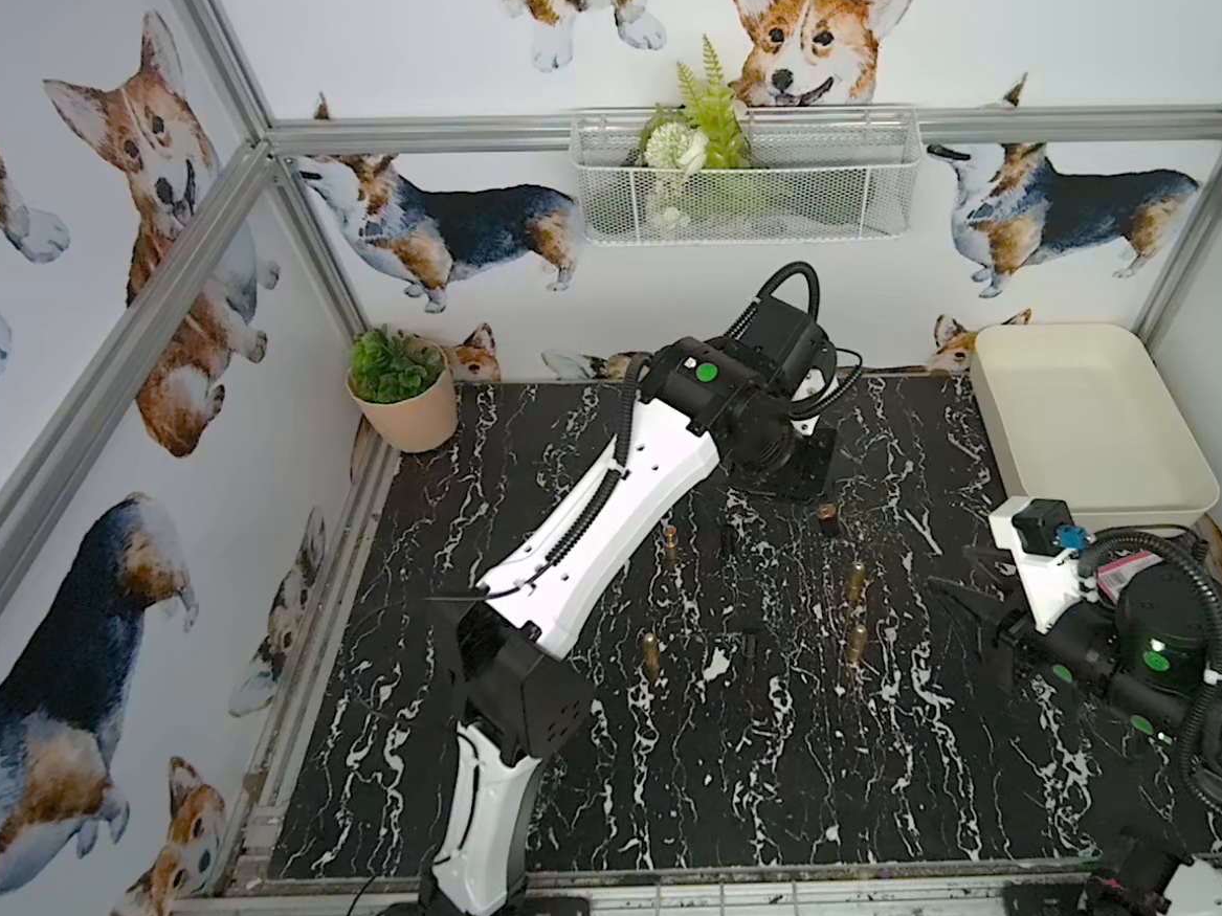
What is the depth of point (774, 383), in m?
0.63
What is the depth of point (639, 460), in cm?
52.9
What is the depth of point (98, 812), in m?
0.68
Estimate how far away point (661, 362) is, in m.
0.56
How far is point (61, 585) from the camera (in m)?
0.64
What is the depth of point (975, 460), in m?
1.13
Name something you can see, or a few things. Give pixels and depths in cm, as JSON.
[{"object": "artificial fern with flower", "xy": [701, 133], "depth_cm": 83.2}, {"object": "potted green plant", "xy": [402, 380], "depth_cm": 105.5}]
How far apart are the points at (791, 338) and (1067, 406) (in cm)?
65.8
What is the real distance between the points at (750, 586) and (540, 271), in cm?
53.7
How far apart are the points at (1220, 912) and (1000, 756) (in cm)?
26.8
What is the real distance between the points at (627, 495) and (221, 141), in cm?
73.2
